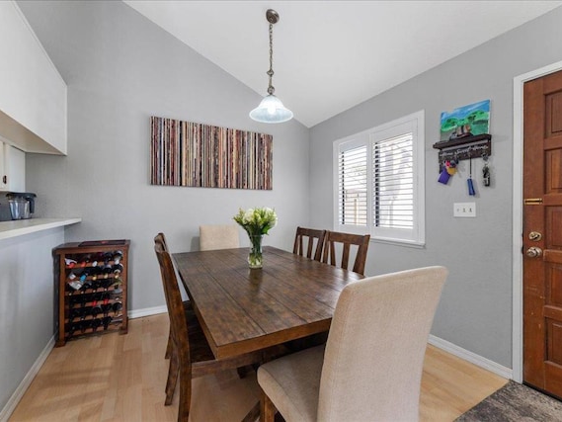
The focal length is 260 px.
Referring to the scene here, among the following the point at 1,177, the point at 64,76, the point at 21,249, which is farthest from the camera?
the point at 64,76

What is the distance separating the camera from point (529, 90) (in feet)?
5.46

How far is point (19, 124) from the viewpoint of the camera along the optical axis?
1609mm

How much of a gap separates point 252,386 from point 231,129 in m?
2.69

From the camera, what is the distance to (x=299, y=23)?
90.7 inches

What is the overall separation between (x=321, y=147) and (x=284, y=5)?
1.76m

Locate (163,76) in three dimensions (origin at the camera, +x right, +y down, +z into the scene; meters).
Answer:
(-1.32, -1.51, 2.90)

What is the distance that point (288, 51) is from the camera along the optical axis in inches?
104

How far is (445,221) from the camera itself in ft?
6.94

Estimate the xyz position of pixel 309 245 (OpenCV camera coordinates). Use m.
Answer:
(0.25, 0.30, 2.25)

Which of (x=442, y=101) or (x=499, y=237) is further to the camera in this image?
(x=442, y=101)

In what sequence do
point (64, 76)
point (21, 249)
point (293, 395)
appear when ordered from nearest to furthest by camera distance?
point (293, 395) → point (21, 249) → point (64, 76)

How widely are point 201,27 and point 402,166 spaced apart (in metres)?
2.51

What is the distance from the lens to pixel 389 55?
2.27 meters

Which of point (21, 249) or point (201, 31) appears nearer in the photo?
point (21, 249)

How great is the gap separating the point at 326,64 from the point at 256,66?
844mm

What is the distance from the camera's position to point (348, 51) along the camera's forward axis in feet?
7.88

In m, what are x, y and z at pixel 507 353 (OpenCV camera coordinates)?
(1.57, 0.98, 1.76)

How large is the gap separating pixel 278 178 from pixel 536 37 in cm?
266

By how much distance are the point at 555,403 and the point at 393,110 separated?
2.46 metres

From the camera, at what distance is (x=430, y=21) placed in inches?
74.6

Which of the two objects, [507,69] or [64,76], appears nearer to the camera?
[507,69]

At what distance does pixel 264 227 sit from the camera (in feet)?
5.64
